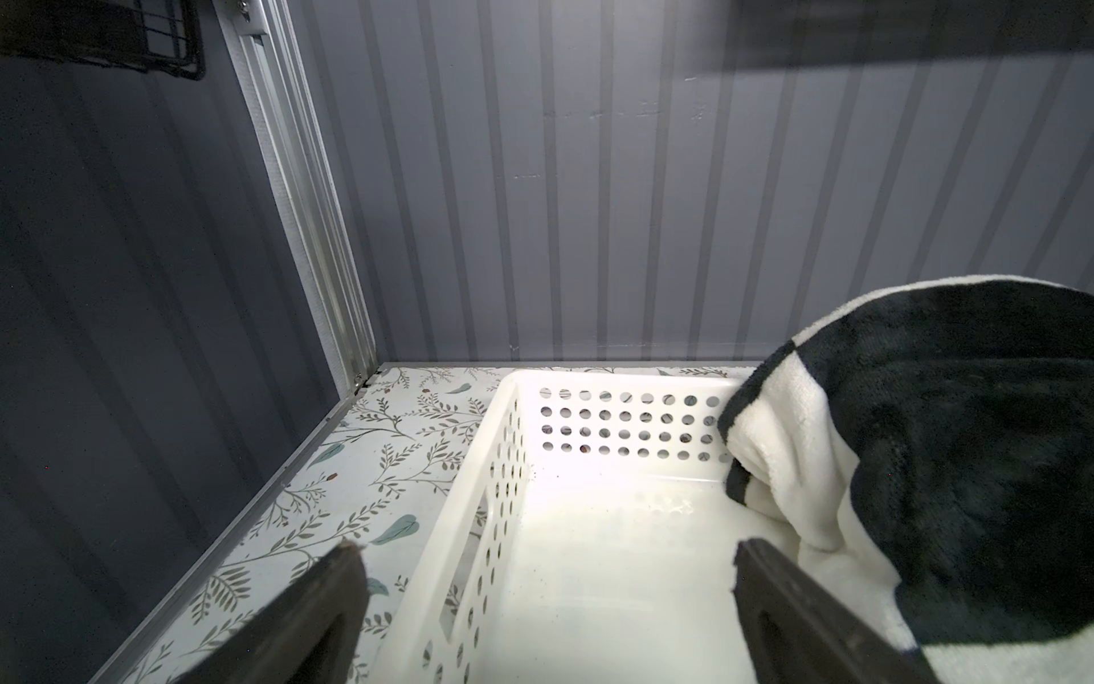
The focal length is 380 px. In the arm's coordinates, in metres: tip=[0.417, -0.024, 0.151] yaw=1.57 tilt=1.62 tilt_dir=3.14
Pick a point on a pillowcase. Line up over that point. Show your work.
Pillowcase: pixel (946, 443)
Where the gripper would land: below the image
Gap right in the image ≈ 0.155 m
Gap up in the image ≈ 0.055 m
Image right, in the arm's axes = (cos(yaw), sin(yaw)) = (cos(1.57), sin(1.57)) = (0.001, 1.000)
Image up, in the arm's axes = (-sin(yaw), cos(yaw)) = (-1.000, 0.001)
Move = gap right × image right + gap up × image up = 0.155 × (0.001, 1.000) + 0.055 × (-1.000, 0.001) = (-0.055, 0.155) m
New position = tip + move = (0.417, -0.024) + (-0.055, 0.155) = (0.362, 0.131) m
Distance to move = √((-0.055)² + 0.155²) = 0.164 m
Already lined up (within 0.02 m)? 0.164 ≥ 0.02, so no
